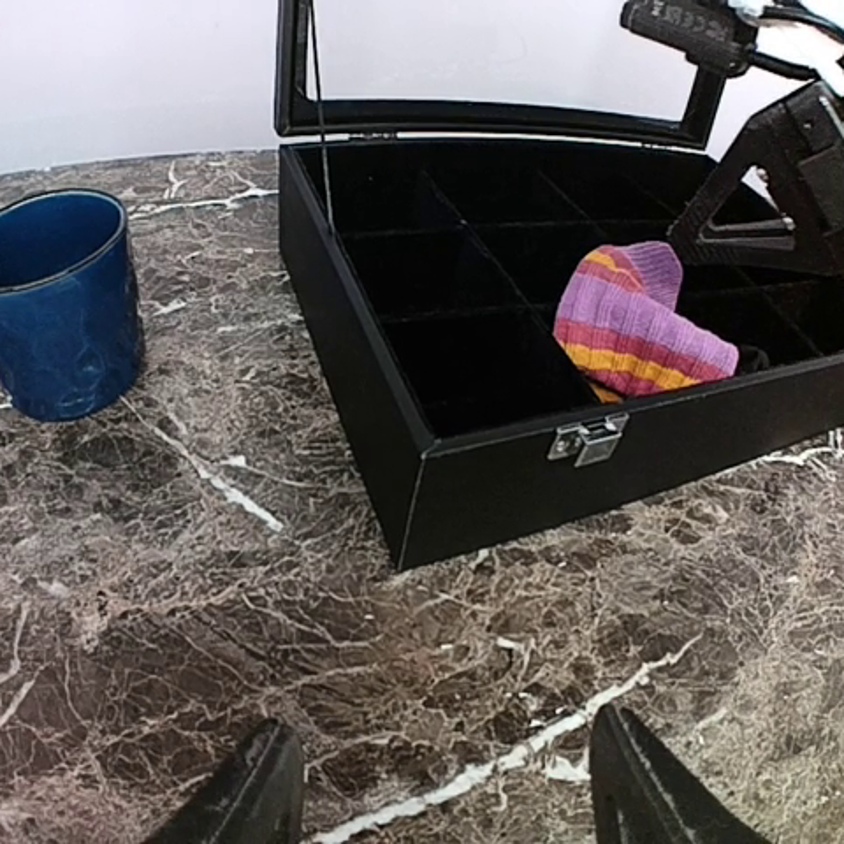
Query: gripper to the black box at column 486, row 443 move?? left right up down fwd back
Result: 1.4 cm right, 0.4 cm up, 11.0 cm forward.
Query: How far to the left or right of where the gripper is pointing is the dark blue cup?
Result: 15.7 cm left.
Query: As seen by the hand camera, should the hand move up or down to line up on the dark blue cup?
Result: Up.
Query: Would the dark blue cup remain out ahead of the end effector after it moves 7.1 cm forward?
Result: Yes.
